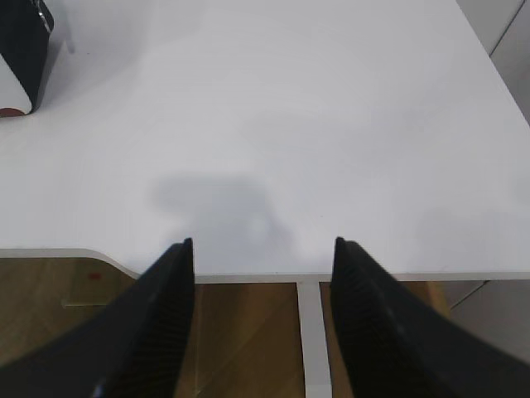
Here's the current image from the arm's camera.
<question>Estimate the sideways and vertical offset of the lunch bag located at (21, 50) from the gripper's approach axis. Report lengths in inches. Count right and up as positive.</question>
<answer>-8.4, 1.2</answer>
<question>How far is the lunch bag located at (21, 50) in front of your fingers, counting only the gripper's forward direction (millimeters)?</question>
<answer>296</answer>
